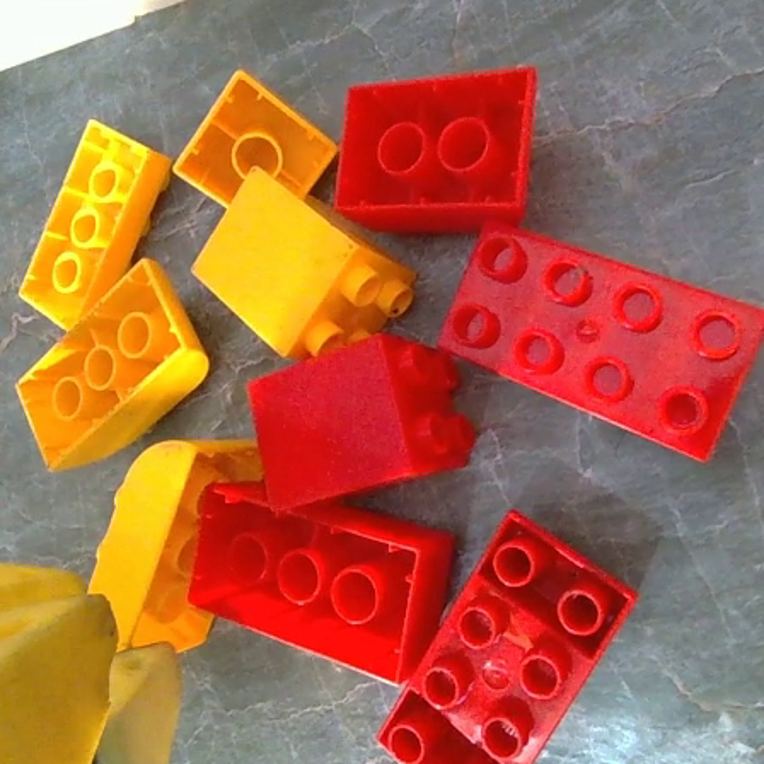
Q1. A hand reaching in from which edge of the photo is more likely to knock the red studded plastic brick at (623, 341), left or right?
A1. right

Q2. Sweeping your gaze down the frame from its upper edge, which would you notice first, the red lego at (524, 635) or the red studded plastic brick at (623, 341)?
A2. the red studded plastic brick

